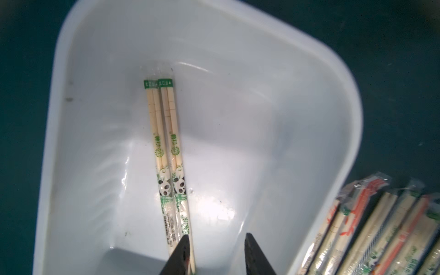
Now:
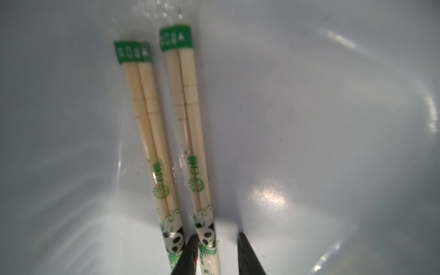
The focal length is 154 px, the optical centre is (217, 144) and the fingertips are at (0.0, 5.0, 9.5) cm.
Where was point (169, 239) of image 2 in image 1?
[162, 184]
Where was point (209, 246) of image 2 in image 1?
[182, 193]
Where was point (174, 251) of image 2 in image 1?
[165, 195]
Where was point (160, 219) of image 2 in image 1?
[157, 169]
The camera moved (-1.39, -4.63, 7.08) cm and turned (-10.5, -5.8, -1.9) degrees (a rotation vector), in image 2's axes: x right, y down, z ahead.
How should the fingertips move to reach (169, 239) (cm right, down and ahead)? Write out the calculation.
Match in image 1: (162, 184)
Lens distortion: small
Corrected for the turn = (162, 184) rotated by (10.5, 5.8, 1.9) degrees = (180, 153)
Shift in y = 153 - 239 = -86 px
Pixels from centre = 153 - 144 = 9 px
Depth = (focal length * move down - pixels from centre * move ahead) / shift = (154 * (-4.63) - 9 * 7.08) / (-86) = (-713.02 - 63.72) / (-86) = -776.74 / (-86) = 9.0 cm
Right of the camera: about -2.8 cm
Down from the camera: about 5.2 cm
From the fingertips = (right, down, depth) - fingertips = (-2.8, 5.2, 9.0) - (0.0, 5.0, 9.5) = (-2.8, 0.2, -0.5) cm
Is that point where the fingertips would close? maybe
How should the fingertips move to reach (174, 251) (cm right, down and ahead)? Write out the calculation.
Match in image 1: (165, 195)
Lens distortion: small
Corrected for the turn = (165, 195) rotated by (10.5, 5.8, 1.9) degrees = (183, 163)
Shift in y = 163 - 251 = -88 px
Pixels from centre = 163 - 144 = 19 px
Depth = (focal length * move down - pixels from centre * move ahead) / shift = (154 * (-4.63) - 19 * 7.08) / (-88) = (-713.02 - 134.52) / (-88) = -847.54 / (-88) = 9.6 cm
Right of the camera: about -2.7 cm
Down from the camera: about 6.3 cm
From the fingertips = (right, down, depth) - fingertips = (-2.7, 6.3, 9.6) - (0.0, 5.0, 9.5) = (-2.7, 1.3, 0.1) cm
Is that point where the fingertips would close? maybe
